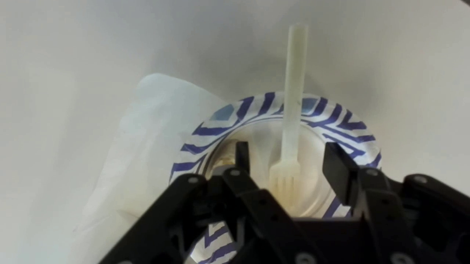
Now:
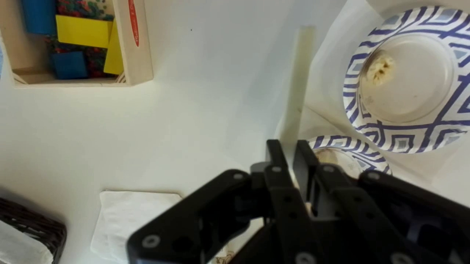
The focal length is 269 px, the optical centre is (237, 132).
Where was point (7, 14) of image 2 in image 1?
out of view
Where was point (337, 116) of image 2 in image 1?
hidden
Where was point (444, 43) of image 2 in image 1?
[318, 133]
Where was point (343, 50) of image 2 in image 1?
[181, 137]
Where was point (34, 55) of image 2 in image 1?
out of view
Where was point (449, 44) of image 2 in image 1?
[323, 135]
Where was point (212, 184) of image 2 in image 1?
on the gripper
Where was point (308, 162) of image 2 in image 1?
on the gripper
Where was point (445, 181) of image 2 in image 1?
out of view
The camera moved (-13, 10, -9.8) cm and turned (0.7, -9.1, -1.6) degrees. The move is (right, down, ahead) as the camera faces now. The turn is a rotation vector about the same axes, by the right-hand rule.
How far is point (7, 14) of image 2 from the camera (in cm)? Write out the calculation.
Same point in image 1: out of view, so can't triangulate
Depth ≈ 27.8 cm
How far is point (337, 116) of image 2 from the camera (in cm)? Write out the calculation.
Same point in image 1: hidden, so can't triangulate
Depth ≈ 33.1 cm
